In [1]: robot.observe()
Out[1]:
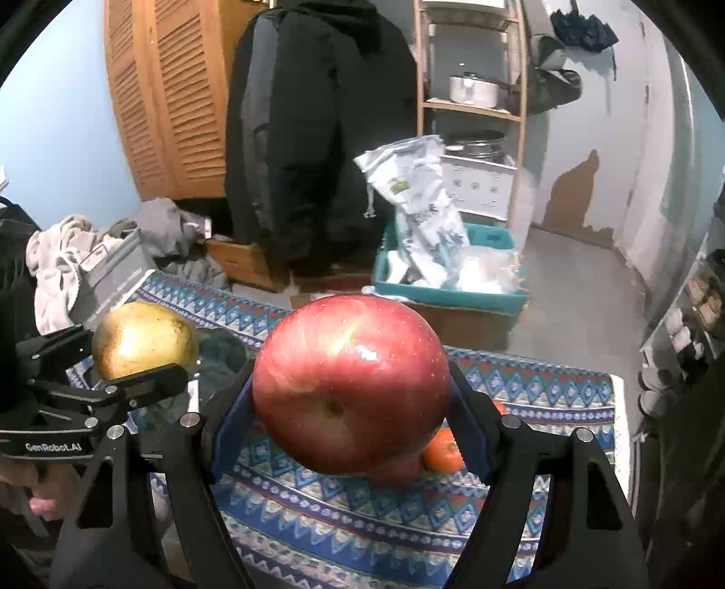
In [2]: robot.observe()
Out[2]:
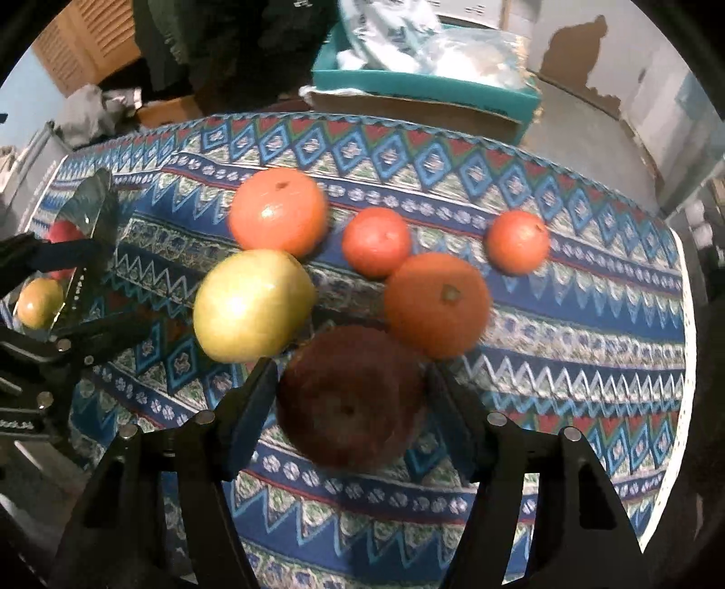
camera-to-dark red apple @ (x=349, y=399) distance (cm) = 9.6
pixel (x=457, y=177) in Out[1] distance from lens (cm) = 68.1
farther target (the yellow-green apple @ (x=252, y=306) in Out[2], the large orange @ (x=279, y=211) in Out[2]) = large orange
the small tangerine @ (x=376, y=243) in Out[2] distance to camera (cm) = 16.1
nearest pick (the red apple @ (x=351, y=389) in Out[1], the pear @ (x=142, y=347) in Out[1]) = red apple
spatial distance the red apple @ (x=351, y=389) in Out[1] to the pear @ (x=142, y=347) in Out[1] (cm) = 12.3
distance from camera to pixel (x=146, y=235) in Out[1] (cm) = 79.2
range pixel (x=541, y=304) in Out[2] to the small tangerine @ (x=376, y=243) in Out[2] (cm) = 13.6
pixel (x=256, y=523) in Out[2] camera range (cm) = 13.0
